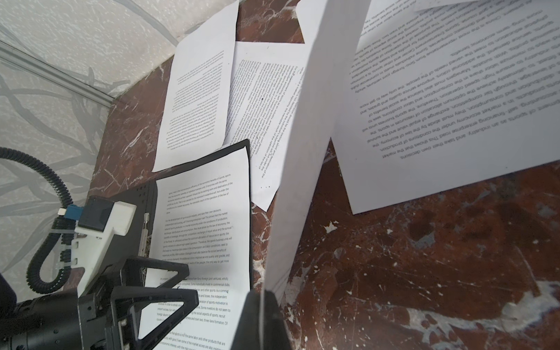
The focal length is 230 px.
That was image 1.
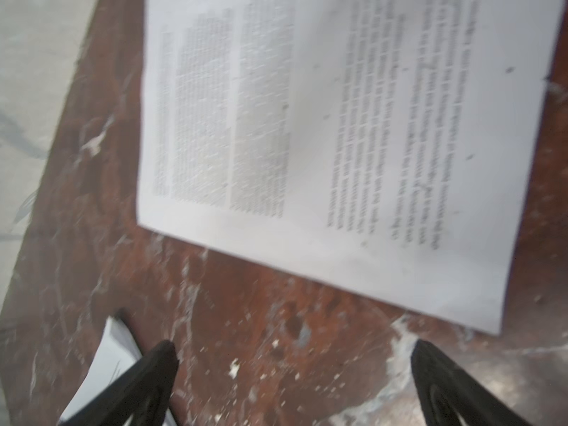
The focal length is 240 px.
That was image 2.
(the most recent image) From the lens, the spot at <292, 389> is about 17.0 cm away.
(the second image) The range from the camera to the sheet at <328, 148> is 15.2 cm.
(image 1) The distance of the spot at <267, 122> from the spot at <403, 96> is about 16.1 cm.
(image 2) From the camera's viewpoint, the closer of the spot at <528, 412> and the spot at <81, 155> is the spot at <528, 412>.
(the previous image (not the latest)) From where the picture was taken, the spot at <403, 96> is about 23.6 cm away.
